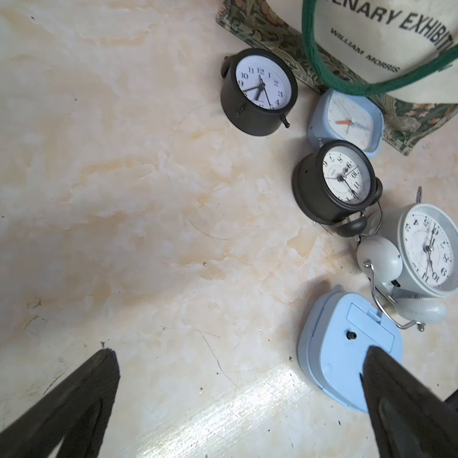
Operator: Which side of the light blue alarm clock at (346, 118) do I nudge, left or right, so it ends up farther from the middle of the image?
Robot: Left
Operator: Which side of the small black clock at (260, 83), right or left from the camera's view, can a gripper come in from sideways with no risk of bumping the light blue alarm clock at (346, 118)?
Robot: Left
